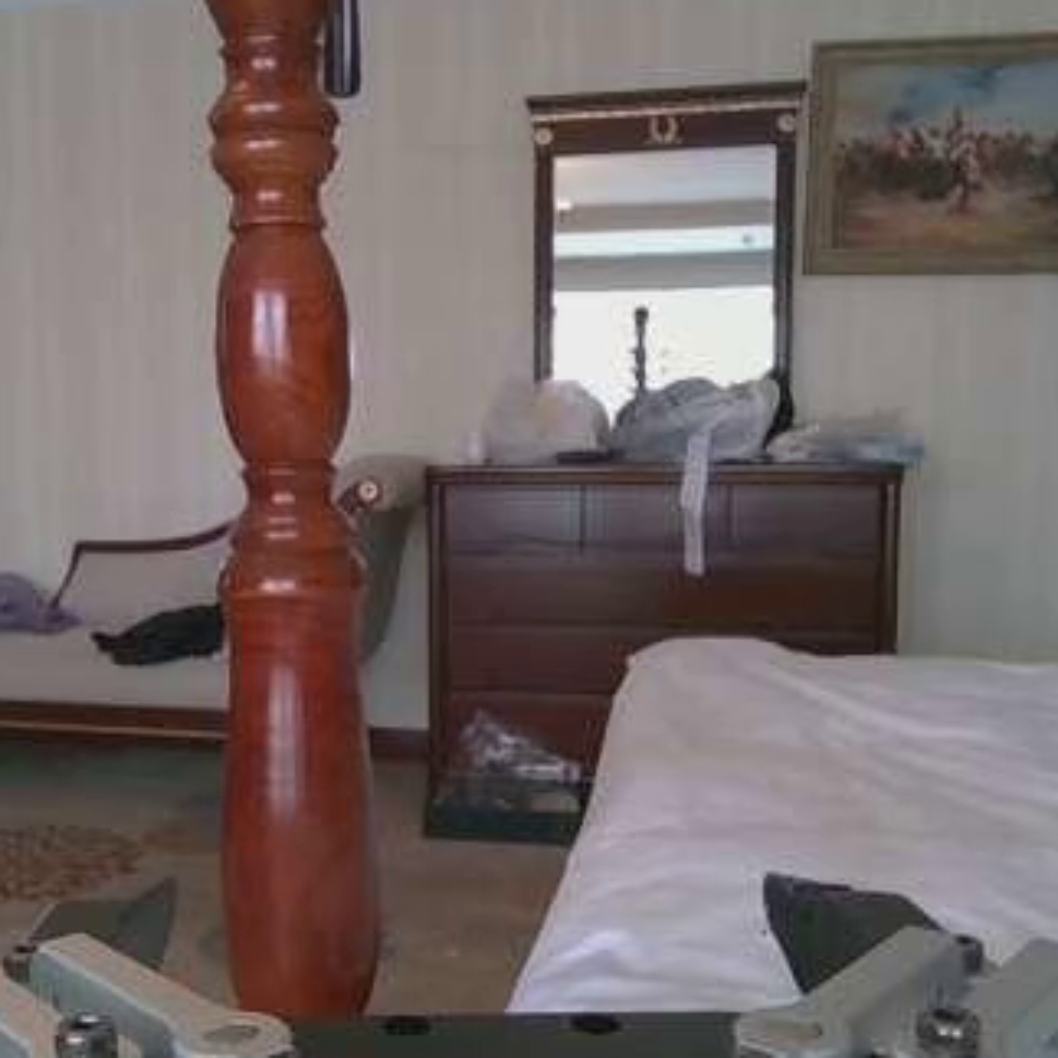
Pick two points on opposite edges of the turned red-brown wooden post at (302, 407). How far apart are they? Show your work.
Physical size ≈ 6.7 cm
Edge pixels: (228, 411), (345, 406)
Size in the image = √((345 - 228)² + (411 - 406)²) = 117 px
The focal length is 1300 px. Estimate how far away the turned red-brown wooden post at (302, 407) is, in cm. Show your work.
Distance from the camera = focal length · physical size / size in the image = 1300 · 6.7 / 117 = 74.4 cm
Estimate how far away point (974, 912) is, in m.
0.75
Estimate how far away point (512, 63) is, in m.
3.66
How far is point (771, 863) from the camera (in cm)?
84.2
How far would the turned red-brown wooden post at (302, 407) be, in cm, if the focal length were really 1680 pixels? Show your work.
Distance from the camera = focal length · physical size / size in the image = 1680 · 6.7 / 117 = 96.2 cm
